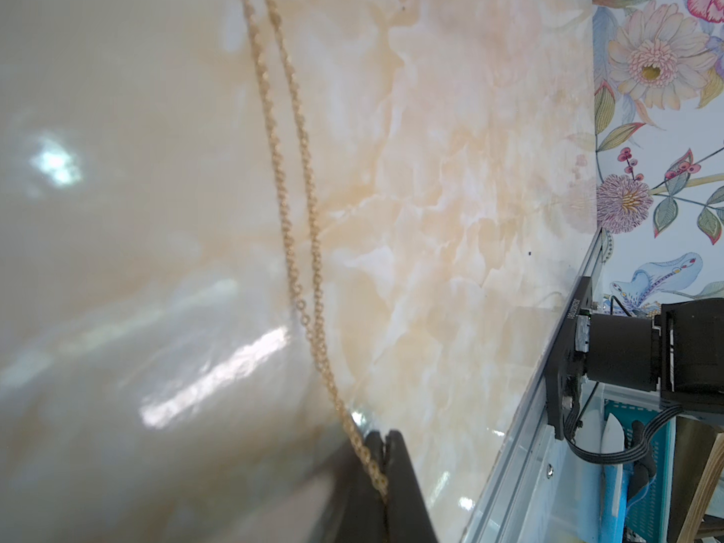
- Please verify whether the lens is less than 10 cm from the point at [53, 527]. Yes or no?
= Yes.
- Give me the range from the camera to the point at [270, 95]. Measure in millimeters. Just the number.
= 71
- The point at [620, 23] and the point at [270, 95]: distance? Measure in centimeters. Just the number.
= 62.8
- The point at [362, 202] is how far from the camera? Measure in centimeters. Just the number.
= 9.3
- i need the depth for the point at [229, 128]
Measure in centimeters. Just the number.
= 6.5
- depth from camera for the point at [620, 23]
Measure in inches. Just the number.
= 17.8
